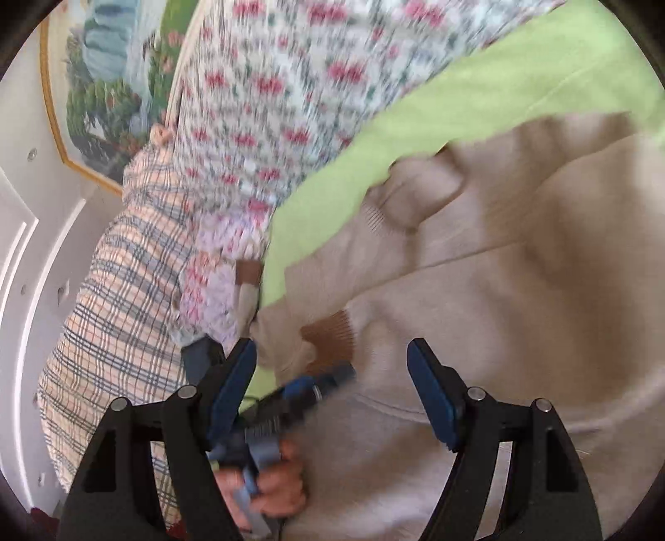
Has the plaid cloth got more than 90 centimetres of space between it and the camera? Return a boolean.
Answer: false
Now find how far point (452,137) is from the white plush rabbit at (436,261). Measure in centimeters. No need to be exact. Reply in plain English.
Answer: I don't see the white plush rabbit anywhere in the frame.
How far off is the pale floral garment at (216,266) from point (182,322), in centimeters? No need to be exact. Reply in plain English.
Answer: Somewhere around 18 centimetres.
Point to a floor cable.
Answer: I can't tell, because I don't see any floor cable.
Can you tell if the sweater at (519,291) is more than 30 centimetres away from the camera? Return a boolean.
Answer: false
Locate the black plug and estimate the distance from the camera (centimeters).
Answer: I'd need a view that shows the black plug, and this one doesn't.
